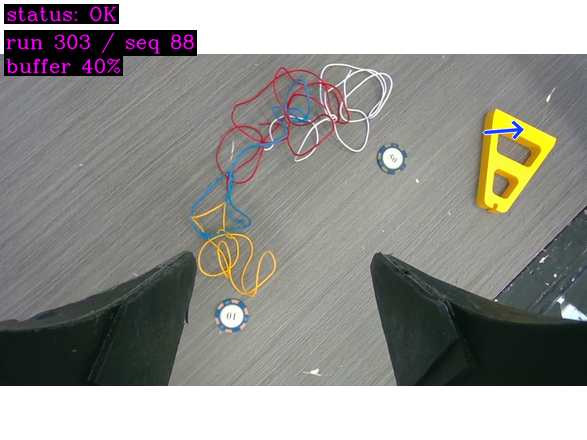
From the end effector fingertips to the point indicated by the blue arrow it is 0.417 meters.
